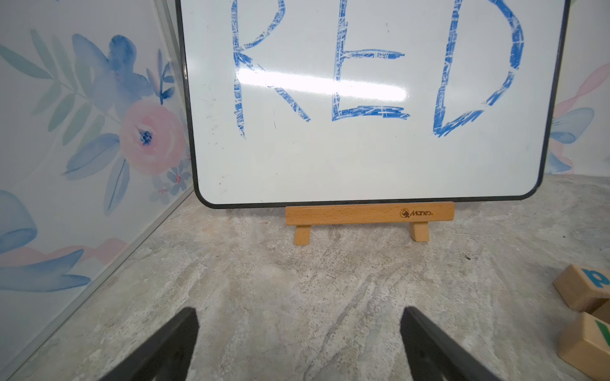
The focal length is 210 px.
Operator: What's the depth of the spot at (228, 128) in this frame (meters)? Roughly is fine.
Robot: I'd say 0.24 m.
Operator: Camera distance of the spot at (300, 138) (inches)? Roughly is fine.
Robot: I'd estimate 10 in.
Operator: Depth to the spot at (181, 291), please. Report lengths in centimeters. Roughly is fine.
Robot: It's roughly 23 cm from the lens.
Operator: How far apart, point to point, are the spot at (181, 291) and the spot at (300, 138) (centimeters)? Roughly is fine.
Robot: Close to 20 cm.
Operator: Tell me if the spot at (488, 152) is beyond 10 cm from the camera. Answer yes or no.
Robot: Yes
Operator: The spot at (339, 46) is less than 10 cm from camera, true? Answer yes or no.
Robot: No
